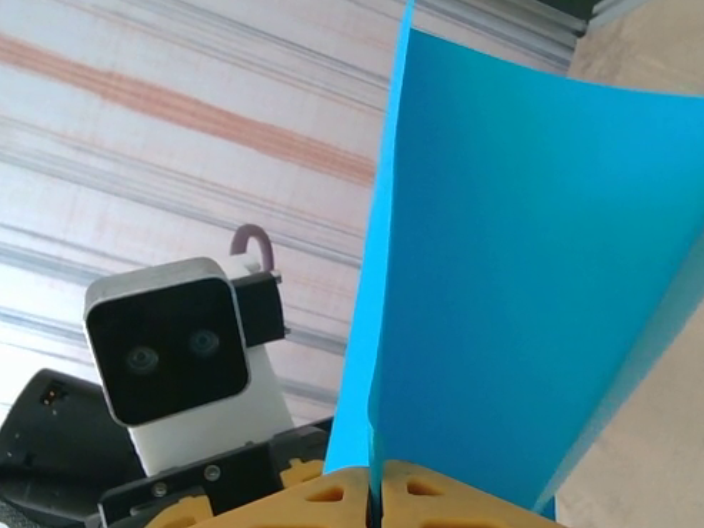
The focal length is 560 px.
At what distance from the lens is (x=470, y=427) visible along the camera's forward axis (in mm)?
103

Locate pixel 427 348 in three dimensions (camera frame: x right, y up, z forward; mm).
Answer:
(14, -16, 102)

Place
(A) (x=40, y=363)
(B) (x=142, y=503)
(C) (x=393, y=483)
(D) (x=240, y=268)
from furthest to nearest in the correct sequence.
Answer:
(A) (x=40, y=363), (D) (x=240, y=268), (B) (x=142, y=503), (C) (x=393, y=483)

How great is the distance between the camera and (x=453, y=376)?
0.337 feet

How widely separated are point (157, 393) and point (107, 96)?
577 millimetres

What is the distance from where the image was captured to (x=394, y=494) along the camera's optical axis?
0.077 m

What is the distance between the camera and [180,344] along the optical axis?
0.173m

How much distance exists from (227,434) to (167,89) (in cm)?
56.7

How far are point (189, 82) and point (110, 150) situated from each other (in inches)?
4.74

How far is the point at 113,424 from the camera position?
9.35 inches

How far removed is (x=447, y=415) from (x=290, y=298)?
24.36 inches

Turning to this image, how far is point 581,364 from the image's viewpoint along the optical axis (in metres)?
0.104

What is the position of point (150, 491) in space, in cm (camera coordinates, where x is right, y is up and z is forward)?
(-6.0, -6.8, 16.6)

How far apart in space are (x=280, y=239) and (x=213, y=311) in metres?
0.534

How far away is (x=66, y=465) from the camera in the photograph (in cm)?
22.7

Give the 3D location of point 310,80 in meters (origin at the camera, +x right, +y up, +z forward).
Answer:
(-0.049, 0.220, 0.685)

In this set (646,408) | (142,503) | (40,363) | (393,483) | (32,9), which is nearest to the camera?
(393,483)

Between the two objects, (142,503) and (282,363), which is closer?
(142,503)

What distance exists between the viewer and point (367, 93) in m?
0.695

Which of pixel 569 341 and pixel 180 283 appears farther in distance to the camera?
pixel 180 283

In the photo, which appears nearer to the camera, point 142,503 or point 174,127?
point 142,503

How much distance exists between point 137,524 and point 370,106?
61.4cm

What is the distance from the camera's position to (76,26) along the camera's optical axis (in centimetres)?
64.3
